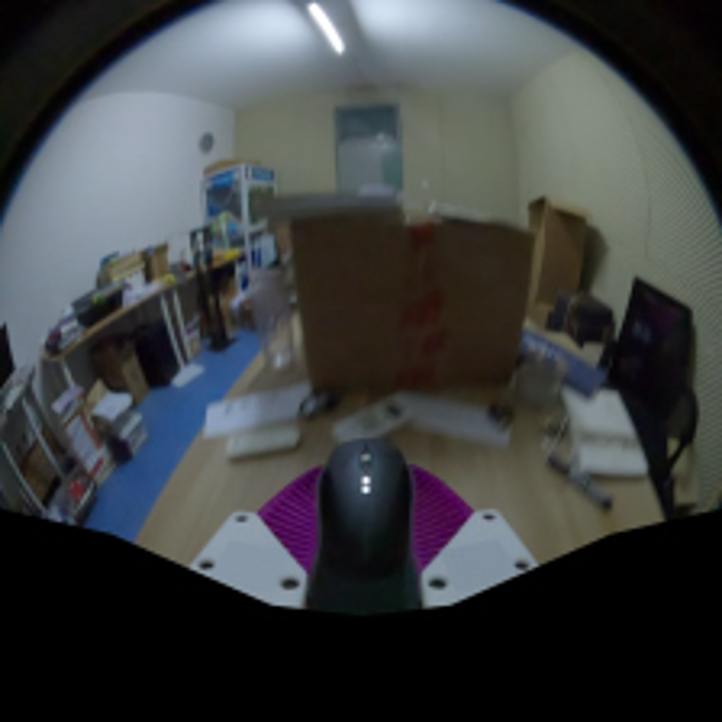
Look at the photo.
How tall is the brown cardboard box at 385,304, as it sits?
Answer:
30.0 cm.
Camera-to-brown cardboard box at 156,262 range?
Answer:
184.2 cm.
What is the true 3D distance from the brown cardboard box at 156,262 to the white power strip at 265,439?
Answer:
238.3 cm.
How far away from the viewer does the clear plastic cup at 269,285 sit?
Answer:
52.0 cm.
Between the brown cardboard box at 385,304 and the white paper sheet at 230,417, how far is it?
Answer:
33.7 cm.
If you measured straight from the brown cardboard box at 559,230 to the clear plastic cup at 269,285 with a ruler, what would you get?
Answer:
199.6 cm.
